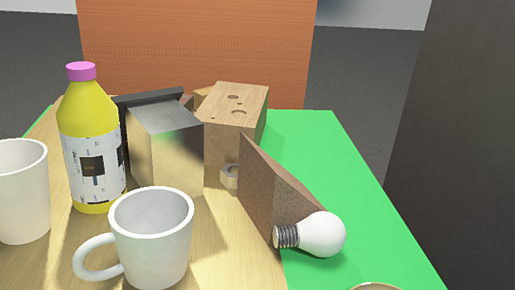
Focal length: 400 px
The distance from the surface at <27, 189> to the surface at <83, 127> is 8.5 centimetres.
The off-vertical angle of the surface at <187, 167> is 0°.
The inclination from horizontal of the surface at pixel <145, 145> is 90°.
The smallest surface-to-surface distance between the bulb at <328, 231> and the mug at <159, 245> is 9.2 centimetres.
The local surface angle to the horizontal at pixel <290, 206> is 90°.
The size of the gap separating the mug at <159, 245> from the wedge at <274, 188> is 8.7 centimetres.
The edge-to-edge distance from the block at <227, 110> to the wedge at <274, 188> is 5.4 centimetres.
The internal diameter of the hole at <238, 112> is 2.3 centimetres.
